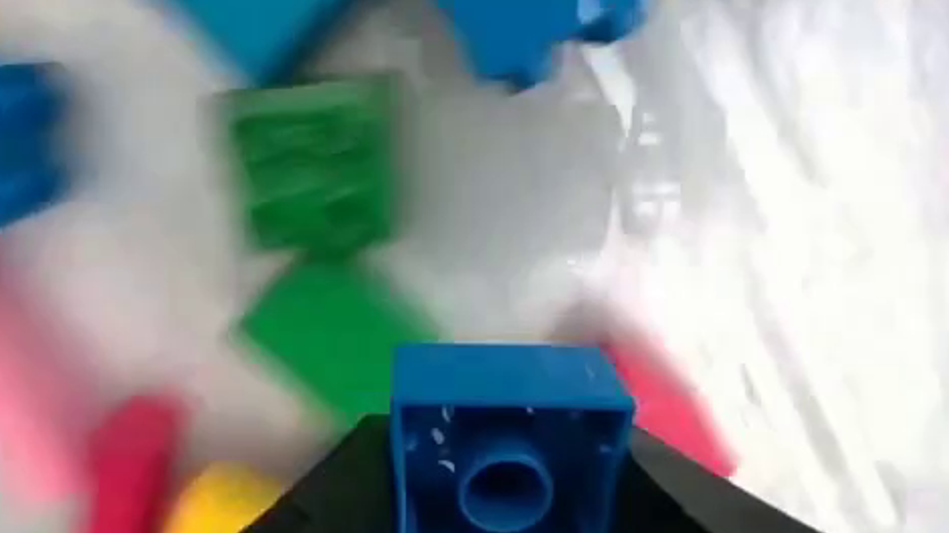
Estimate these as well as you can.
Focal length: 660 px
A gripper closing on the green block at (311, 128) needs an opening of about 30 millimetres.
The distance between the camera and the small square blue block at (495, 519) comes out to 87 millimetres.
